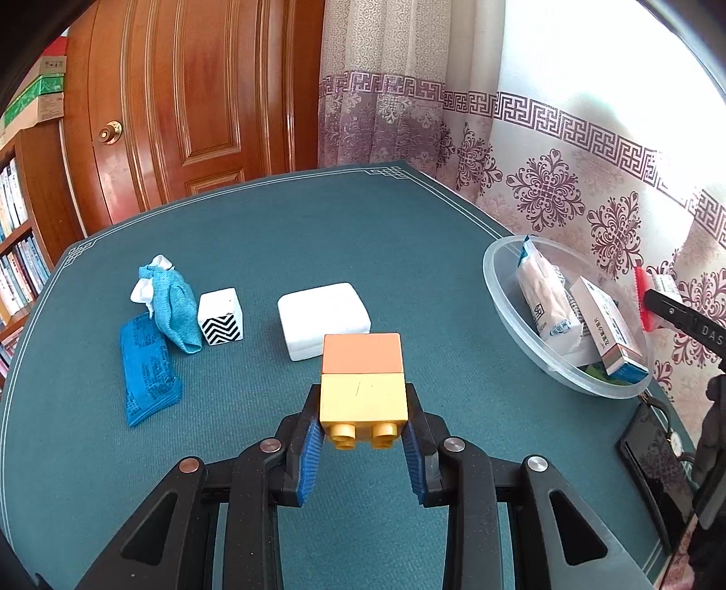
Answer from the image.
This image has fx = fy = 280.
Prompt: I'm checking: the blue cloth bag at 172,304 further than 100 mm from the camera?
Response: yes

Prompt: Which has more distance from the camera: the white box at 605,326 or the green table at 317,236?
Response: green table

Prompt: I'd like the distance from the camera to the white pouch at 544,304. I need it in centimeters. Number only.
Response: 21.3

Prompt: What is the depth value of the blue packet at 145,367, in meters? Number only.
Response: 0.154

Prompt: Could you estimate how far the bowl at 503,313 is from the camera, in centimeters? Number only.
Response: 20.0

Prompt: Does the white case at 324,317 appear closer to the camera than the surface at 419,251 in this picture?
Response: yes

